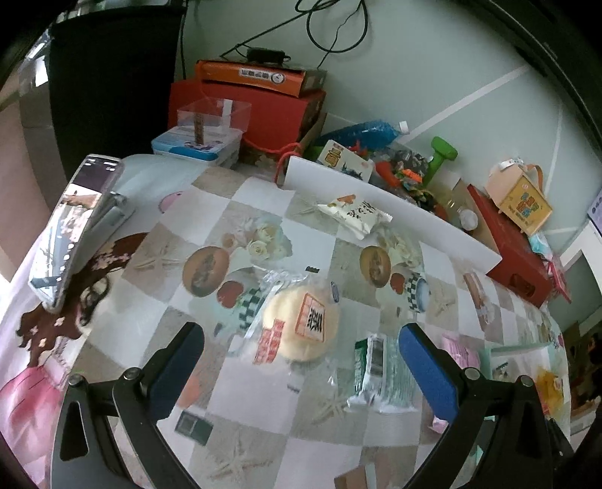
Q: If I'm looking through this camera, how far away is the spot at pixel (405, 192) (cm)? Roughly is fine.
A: 42 centimeters
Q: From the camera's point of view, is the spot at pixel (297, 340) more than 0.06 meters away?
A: Yes
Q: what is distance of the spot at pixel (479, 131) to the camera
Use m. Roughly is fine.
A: 0.39 meters
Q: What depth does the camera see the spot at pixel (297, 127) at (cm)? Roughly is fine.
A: 36 centimeters
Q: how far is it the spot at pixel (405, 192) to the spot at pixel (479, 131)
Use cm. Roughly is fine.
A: 32 centimeters
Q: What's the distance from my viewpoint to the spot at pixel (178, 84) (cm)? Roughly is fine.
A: 33 centimeters
